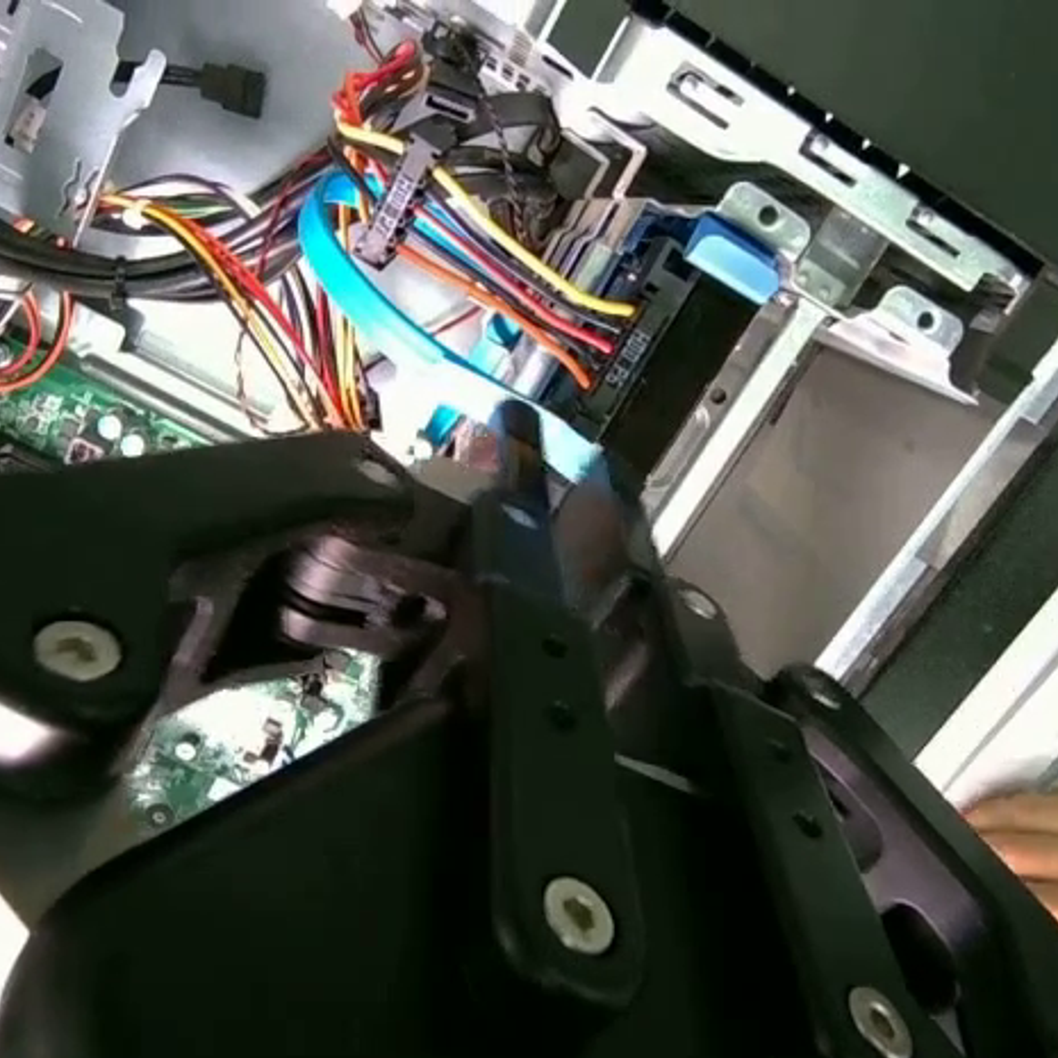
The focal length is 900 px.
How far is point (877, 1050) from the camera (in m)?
0.064
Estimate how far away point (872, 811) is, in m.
0.107
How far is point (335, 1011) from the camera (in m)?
0.060
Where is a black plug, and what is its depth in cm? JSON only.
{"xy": [228, 85], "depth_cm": 28.5}
